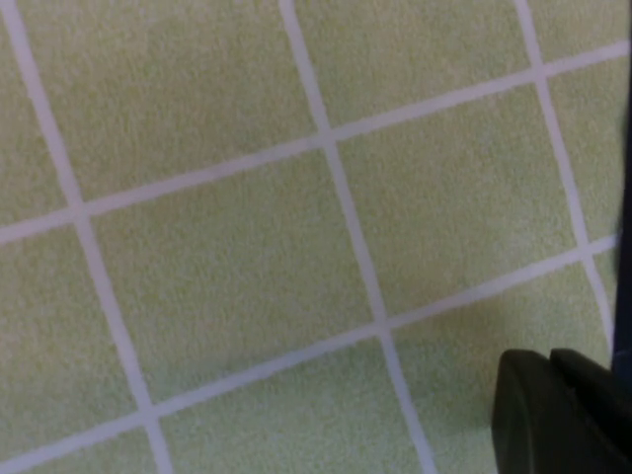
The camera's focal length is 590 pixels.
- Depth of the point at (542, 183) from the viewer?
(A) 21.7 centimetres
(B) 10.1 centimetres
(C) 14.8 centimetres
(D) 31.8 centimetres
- C
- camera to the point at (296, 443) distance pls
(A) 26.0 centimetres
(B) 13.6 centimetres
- B
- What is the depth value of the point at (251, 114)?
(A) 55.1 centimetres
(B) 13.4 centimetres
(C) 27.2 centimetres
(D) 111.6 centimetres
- B
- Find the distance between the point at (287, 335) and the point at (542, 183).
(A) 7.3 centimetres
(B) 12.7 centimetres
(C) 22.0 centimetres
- A
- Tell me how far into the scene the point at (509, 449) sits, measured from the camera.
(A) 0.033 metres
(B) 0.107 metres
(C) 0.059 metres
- B
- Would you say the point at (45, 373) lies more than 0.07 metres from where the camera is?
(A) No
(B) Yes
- B
